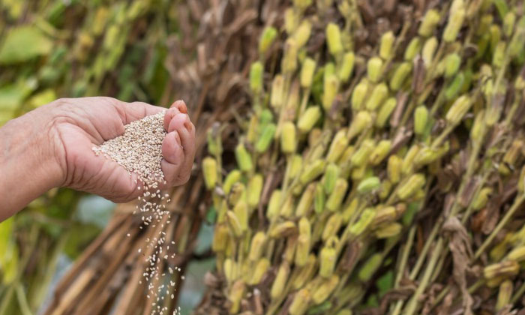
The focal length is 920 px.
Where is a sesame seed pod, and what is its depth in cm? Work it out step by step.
Pixel: (328, 258)
Edge pixels: (324, 277), (333, 236)
Size in the image = √((333 − 324)² + (277 − 236)²) = 42 px
Real size ≈ 2.7 cm
Depth = focal length × real size / size in the image = 920 × 2.7 / 42 = 59.1 cm
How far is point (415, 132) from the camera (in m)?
0.627
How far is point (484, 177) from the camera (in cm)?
60.9
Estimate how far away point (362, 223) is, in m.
0.600
